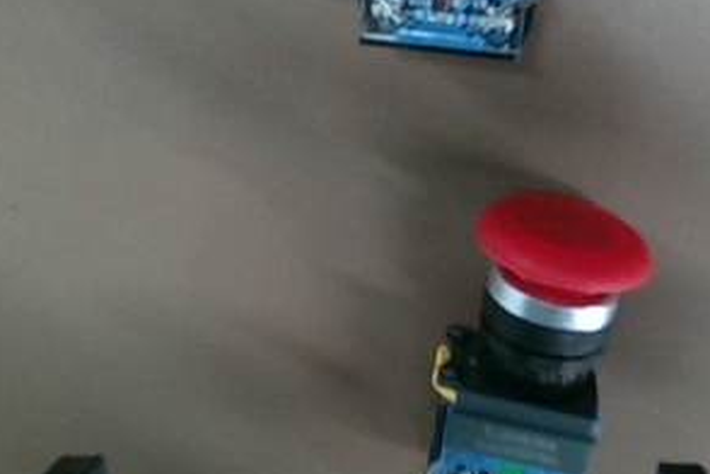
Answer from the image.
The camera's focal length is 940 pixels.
Width-wise, the red button comes in at 3.5 cm.
Judging by eye, the red button is 19.2 cm from the camera.
